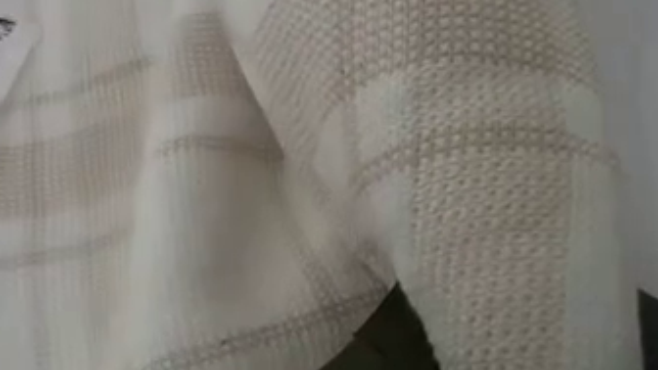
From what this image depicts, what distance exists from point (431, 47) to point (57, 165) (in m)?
0.108

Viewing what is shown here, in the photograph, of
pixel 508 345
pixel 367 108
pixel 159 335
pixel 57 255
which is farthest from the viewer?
pixel 57 255

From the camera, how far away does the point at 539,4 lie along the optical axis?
0.283 ft

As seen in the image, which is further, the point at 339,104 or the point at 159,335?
the point at 159,335

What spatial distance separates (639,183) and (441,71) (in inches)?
2.20

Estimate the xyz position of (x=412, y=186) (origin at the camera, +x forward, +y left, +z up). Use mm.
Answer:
(84, -11, 0)

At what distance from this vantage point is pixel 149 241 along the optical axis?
0.133 metres

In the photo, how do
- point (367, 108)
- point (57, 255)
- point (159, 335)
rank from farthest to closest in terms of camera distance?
point (57, 255), point (159, 335), point (367, 108)

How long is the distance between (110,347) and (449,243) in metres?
0.089

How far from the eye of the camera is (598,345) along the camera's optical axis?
68 millimetres

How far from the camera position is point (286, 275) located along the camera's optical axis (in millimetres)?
123

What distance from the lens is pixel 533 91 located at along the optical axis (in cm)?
8.2

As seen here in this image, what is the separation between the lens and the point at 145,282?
0.130m

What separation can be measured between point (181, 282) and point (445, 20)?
0.232 feet

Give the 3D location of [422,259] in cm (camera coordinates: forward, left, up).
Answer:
(8.0, -1.2, -0.9)

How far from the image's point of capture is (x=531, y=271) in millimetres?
73

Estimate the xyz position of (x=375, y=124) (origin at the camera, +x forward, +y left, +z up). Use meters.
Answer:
(0.090, -0.007, 0.009)

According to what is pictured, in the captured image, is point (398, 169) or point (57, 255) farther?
point (57, 255)

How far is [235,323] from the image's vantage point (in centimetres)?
12.0

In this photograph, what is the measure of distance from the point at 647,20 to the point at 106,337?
131 mm

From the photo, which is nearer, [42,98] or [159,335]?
[159,335]

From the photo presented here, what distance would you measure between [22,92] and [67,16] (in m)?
0.022

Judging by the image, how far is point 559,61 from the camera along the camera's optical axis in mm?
84
